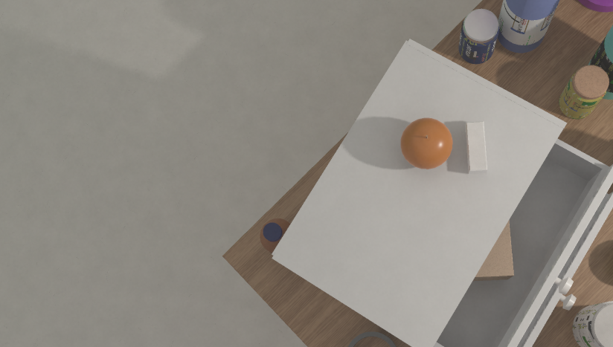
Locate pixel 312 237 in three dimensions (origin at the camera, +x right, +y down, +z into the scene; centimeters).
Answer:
(0.9, 9.4, 118.4)

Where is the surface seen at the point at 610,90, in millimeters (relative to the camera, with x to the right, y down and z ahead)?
(525, -144, 1397)

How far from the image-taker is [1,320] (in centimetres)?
214.5

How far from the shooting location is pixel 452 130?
118.9cm

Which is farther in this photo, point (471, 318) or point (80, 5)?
point (80, 5)

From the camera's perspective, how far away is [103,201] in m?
2.176

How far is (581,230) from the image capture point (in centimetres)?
114.7

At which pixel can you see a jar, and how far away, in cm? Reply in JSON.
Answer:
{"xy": [584, 91], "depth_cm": 132.2}

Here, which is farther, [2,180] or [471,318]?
[2,180]

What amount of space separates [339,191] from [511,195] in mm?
247

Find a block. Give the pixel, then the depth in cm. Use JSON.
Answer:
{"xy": [476, 147], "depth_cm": 115.7}

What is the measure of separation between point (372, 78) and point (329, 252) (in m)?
1.049

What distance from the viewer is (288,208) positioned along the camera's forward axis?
1.480 metres

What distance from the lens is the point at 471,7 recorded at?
215.2 cm

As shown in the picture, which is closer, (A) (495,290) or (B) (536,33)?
(A) (495,290)

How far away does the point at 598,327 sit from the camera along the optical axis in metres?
1.225

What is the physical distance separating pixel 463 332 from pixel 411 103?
0.366 m

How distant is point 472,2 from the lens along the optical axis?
215.5 centimetres

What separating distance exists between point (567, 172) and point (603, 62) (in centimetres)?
20.1
